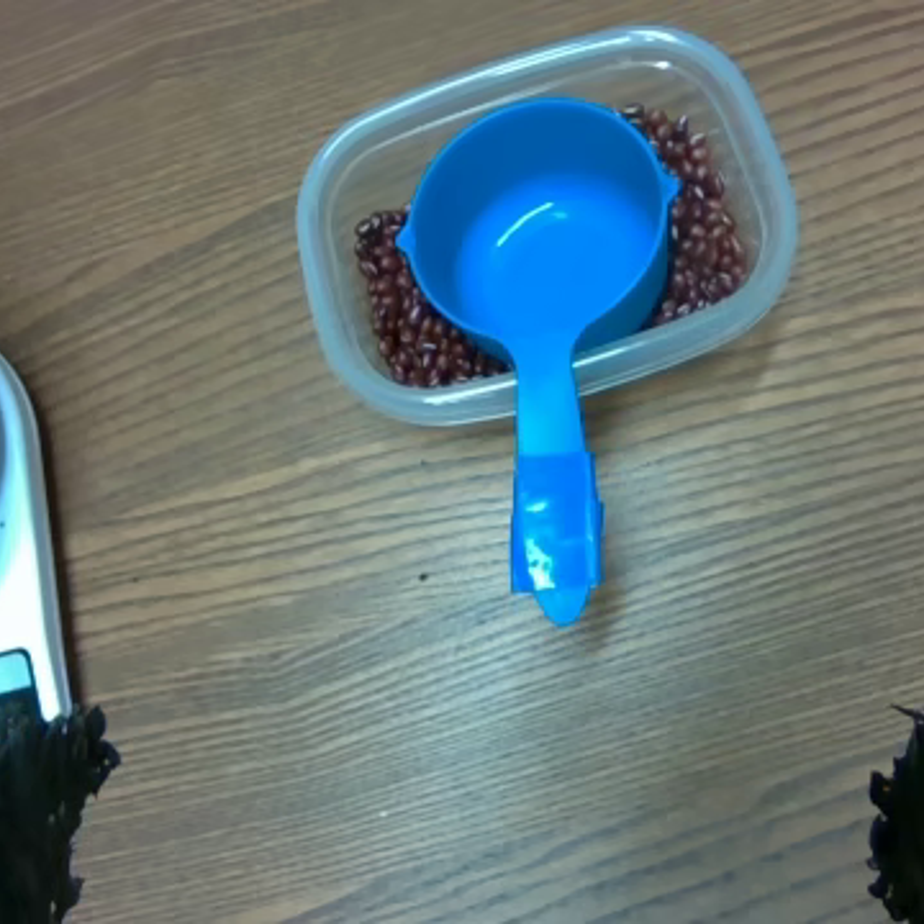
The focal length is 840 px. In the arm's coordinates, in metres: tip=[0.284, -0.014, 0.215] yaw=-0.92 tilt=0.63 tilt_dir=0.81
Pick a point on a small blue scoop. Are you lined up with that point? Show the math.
Small blue scoop: pixel (535, 234)
Spot straight below the gripper: (565, 665)
Offset right in the image ≈ -0.010 m
Offset up in the image ≈ 0.160 m
Image right, in the arm's axes = (cos(yaw), sin(yaw)) = (cos(-0.92), sin(-0.92)) = (0.606, -0.796)
Image up, in the arm's axes = (-sin(yaw), cos(yaw)) = (0.796, 0.606)
Move = offset right × image right + offset up × image up = -0.010 × (0.606, -0.796) + 0.160 × (0.796, 0.606) = (0.121, 0.105) m
New position = tip + move = (0.284, -0.014) + (0.121, 0.105) = (0.405, 0.091) m
Length of the move = √(0.121² + 0.105²) = 0.160 m
Lined up (within 0.02 m)? 0.160 ≥ 0.02, so no
